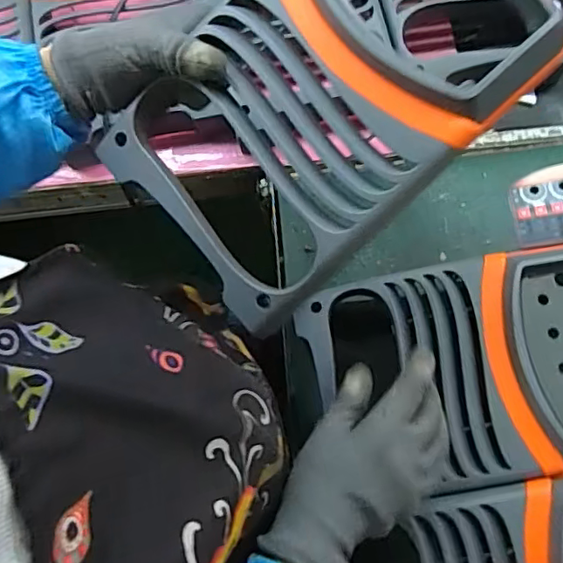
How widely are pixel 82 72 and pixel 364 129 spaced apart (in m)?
0.21

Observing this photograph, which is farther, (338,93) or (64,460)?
(338,93)

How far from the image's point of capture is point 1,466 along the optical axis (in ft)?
0.69

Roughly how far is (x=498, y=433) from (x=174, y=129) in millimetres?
478

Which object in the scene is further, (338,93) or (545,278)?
(545,278)

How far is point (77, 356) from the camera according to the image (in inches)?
10.14

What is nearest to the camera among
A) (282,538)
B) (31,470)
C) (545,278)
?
(31,470)

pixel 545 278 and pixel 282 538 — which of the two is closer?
pixel 282 538

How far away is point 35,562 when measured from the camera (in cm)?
21.3

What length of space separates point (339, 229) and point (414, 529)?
275mm

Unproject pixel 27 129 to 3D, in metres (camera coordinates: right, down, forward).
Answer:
(-0.180, -0.111, 0.408)

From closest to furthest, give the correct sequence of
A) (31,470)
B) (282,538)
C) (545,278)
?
(31,470), (282,538), (545,278)

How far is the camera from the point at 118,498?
0.25m

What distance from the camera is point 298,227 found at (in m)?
0.64

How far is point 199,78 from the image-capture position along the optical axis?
0.39 m

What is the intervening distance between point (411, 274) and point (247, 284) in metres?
0.20

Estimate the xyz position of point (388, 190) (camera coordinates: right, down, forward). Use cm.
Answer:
(7.3, -6.2, 36.8)

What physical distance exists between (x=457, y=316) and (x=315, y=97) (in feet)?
0.84

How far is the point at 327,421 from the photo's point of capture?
0.41 metres

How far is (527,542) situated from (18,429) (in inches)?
16.46

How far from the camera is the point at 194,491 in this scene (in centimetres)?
29.5

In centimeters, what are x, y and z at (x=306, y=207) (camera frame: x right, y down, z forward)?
(1.9, -5.4, 39.0)

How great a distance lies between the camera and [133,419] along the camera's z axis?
0.27 metres
